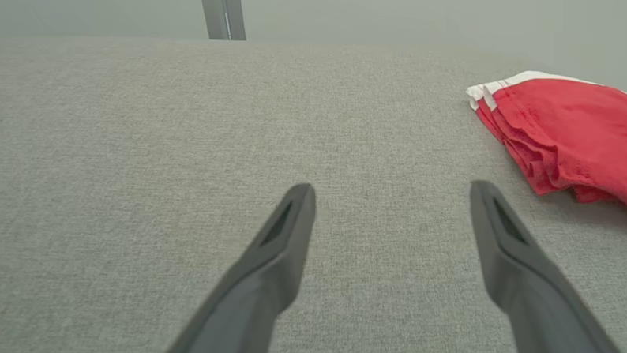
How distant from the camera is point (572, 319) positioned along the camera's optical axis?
0.06 meters

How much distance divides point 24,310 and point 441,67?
16.32 inches

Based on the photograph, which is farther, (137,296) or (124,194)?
(124,194)

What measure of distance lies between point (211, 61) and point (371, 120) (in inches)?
7.95

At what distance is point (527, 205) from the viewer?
25.0 centimetres

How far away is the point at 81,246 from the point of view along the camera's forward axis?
9.44 inches

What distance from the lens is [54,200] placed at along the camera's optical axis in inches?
10.47

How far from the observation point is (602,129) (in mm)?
251

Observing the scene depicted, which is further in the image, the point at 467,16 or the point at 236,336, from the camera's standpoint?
the point at 467,16

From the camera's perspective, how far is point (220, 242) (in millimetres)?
238

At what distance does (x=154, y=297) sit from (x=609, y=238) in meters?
0.27

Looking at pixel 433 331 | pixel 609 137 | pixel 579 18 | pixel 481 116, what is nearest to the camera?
pixel 433 331

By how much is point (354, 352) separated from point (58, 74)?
38.4cm

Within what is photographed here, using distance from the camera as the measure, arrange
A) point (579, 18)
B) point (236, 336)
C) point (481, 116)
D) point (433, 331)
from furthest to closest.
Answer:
point (579, 18)
point (481, 116)
point (433, 331)
point (236, 336)

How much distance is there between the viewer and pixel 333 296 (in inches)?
8.31

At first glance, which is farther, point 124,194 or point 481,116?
point 481,116

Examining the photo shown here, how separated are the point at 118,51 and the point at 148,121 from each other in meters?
0.18

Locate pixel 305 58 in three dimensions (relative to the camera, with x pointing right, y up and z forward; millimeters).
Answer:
(-9, 134, 446)

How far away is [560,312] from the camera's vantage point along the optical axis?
0.06 meters

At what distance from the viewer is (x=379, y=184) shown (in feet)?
0.88

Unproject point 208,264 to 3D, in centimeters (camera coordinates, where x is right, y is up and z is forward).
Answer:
(-5.7, -4.9, 22.8)

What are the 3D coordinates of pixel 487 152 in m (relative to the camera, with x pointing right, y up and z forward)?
(0.139, 0.019, 0.296)

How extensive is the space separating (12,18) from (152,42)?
0.56 metres
